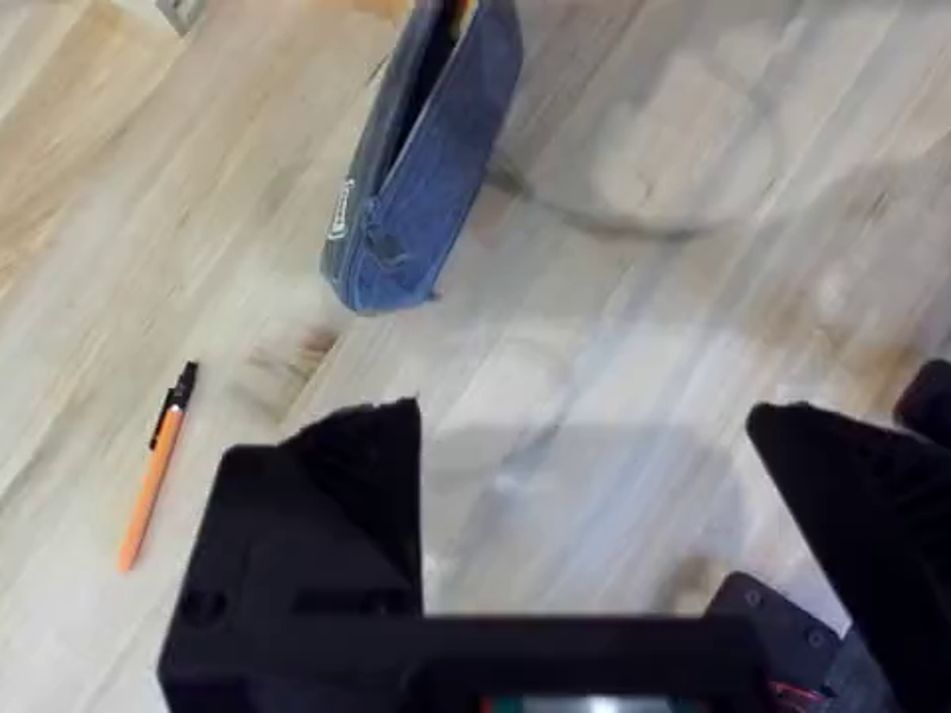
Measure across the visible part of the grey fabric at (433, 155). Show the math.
Physical size: about 8.0 cm
Edge pixels: (365, 130), (482, 174)
Size in the image = sqrt((482 - 365)^2 + (174 - 130)^2) = 125 px
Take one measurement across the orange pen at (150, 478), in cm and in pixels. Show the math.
Physical size: about 14.3 cm
Edge pixels: (120, 569), (189, 364)
Size in the image = sqrt((189 - 120)^2 + (569 - 364)^2) = 216 px
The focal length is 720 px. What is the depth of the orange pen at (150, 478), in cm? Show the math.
Depth = focal length * physical size / size in the image = 720 * 14.3 / 216 = 47.7 cm
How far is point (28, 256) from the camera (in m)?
0.528
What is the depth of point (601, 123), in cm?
49.0
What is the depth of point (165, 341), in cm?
50.4
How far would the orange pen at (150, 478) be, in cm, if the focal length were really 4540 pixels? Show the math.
Depth = focal length * physical size / size in the image = 4540 * 14.3 / 216 = 300.6 cm
